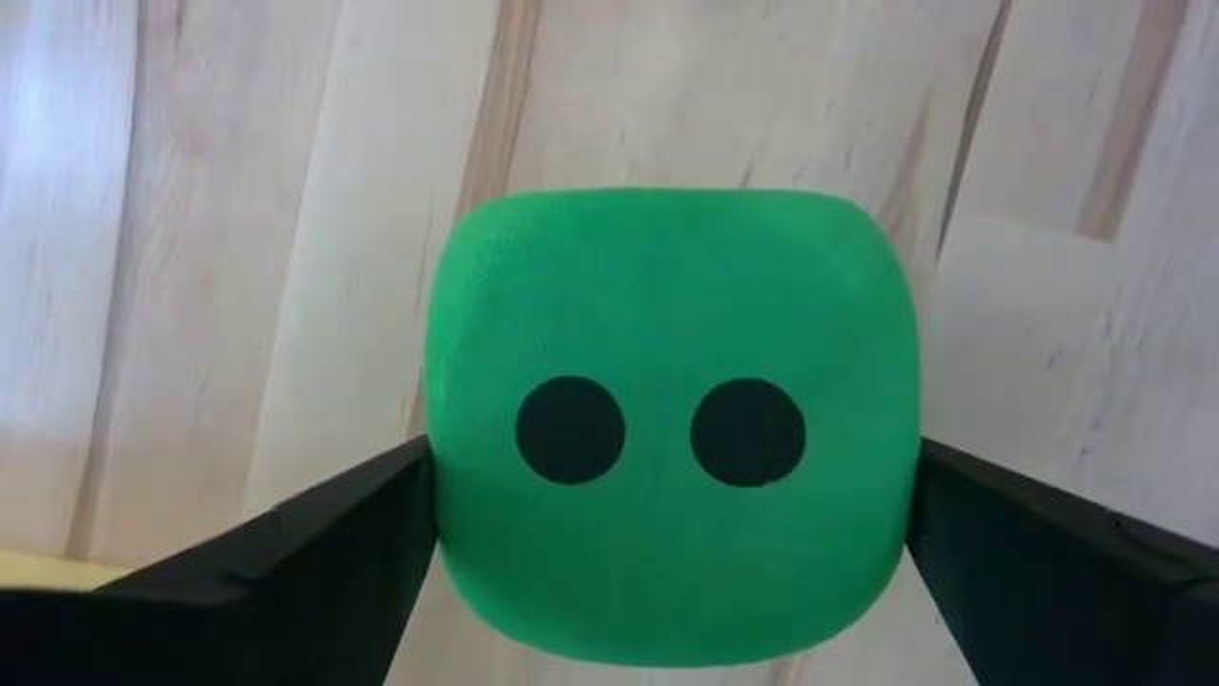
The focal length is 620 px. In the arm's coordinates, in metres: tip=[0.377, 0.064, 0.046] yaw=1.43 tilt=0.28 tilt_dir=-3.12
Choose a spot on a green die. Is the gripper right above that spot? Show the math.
Green die: at (671, 364)
Where the gripper would land: (671, 455)
Gap right in the picture ~ -0.002 m
Gap up in the picture ~ 0.018 m
Picture right, in the arm's axes = (cos(yaw), sin(yaw)) = (cos(1.43), sin(1.43)) = (0.140, 0.990)
Picture up, in the arm's axes = (-sin(yaw), cos(yaw)) = (-0.990, 0.140)
Move = gap right * picture right + gap up * picture up = -0.002 * (0.140, 0.990) + 0.018 * (-0.990, 0.140) = (-0.018, 0.001) m
Goal = tip + move = (0.377, 0.064) + (-0.018, 0.001) = (0.359, 0.065) m
Distance to move = sqrt((-0.018)**2 + 0.001**2) = 0.018 m
Lined up (within 0.02 m)? 0.018 < 0.02, so yes
